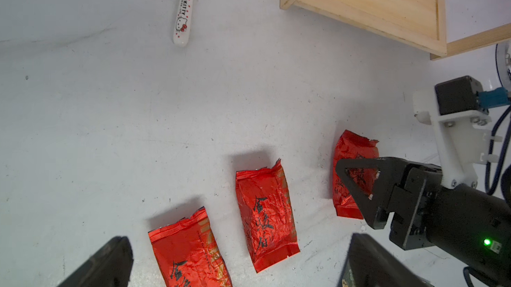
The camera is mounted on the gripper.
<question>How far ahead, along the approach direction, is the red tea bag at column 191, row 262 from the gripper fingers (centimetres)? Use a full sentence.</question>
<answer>The axial distance from the jaws to the red tea bag at column 191, row 262 is 7.0 cm.</answer>
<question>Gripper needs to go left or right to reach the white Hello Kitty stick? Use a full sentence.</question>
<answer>To line up with the white Hello Kitty stick, the gripper must shift left.</answer>
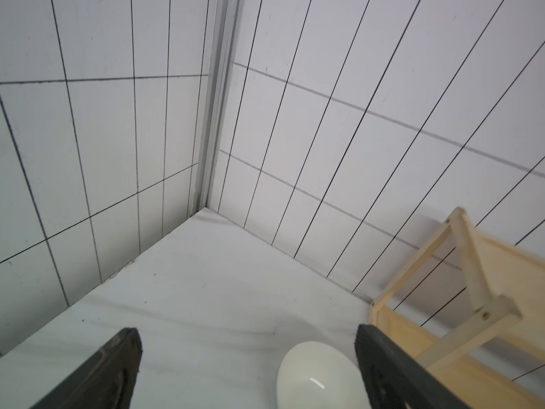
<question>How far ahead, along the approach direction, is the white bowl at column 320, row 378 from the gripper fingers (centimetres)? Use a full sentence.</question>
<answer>The axial distance from the jaws to the white bowl is 10.6 cm.</answer>
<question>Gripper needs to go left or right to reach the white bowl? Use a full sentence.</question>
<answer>To line up with the white bowl, the gripper must shift right.</answer>
